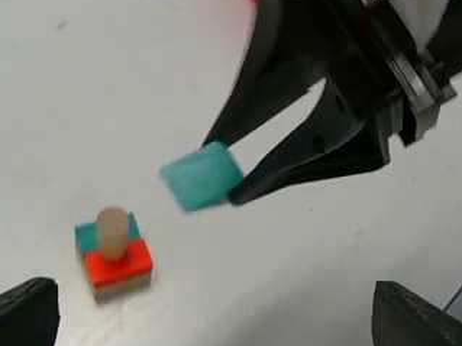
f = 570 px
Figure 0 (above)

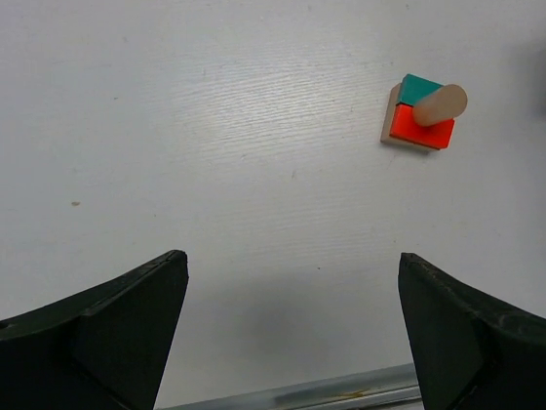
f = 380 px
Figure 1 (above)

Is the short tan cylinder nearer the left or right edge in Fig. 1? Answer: right
